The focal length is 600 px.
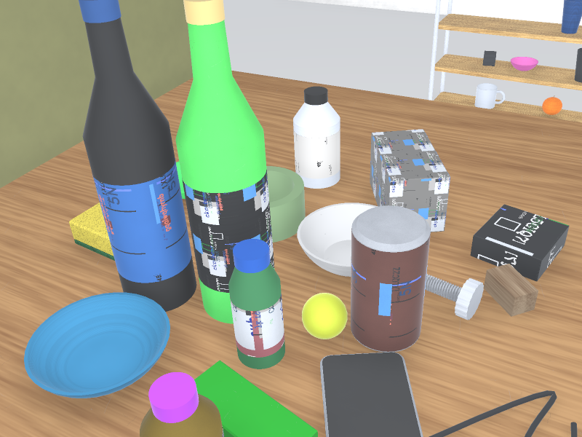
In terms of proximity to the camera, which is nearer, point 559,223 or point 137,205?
point 137,205

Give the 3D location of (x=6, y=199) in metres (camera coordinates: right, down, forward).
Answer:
(-0.384, -0.025, 0.814)

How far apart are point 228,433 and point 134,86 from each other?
0.954ft

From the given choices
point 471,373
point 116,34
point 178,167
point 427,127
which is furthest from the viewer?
point 427,127

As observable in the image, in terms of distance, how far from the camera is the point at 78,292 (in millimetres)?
644

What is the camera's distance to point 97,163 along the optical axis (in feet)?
1.716

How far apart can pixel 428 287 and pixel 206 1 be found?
13.28 inches

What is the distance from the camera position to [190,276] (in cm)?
61.9

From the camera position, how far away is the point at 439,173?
0.670m

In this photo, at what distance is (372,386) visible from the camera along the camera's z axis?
51.0cm

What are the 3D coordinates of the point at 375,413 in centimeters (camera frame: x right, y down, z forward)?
(6.8, 15.7, 48.7)

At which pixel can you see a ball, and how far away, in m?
[324, 315], 0.544 m

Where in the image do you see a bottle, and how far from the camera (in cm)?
[220,159], 49.2 cm

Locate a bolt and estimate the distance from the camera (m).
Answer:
(462, 296), 0.563 m

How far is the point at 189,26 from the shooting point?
0.462 m

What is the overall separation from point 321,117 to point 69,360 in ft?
1.323

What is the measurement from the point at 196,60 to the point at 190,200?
123 millimetres

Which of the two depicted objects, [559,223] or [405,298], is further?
[559,223]

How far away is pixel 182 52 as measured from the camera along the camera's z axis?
1185 millimetres

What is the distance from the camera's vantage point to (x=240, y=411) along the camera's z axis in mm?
467
